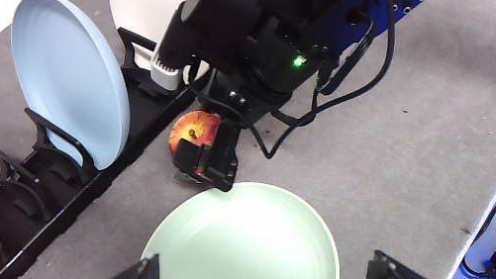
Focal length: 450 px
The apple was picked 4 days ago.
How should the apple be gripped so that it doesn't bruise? Gently, without squeezing hard.
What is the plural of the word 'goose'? Geese.
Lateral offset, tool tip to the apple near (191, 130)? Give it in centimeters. left by 8.1
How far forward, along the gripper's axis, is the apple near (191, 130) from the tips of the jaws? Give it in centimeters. 36.2
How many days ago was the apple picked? The apple was picked 4 days ago.
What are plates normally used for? They are normally used for serving and eating food.
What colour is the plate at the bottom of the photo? The plate at the bottom is pale green.
